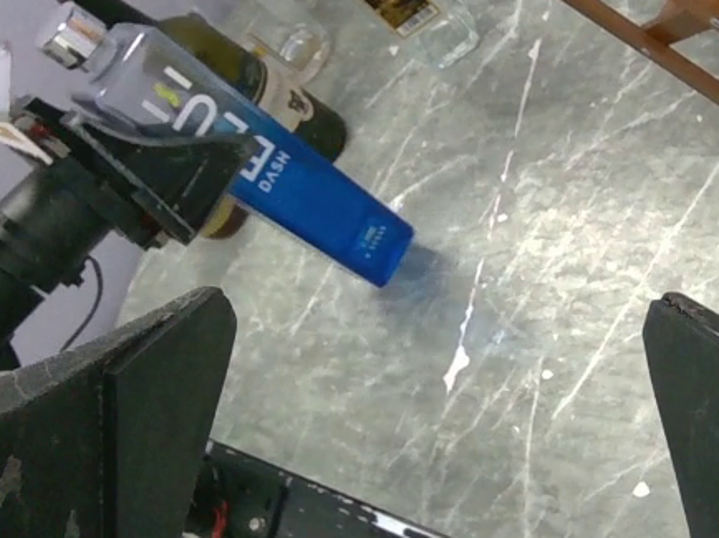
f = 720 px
- how much distance between gripper fingers and the blue-labelled bottle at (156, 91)
[a] 19.3 centimetres [b] 35.7 centimetres
- b
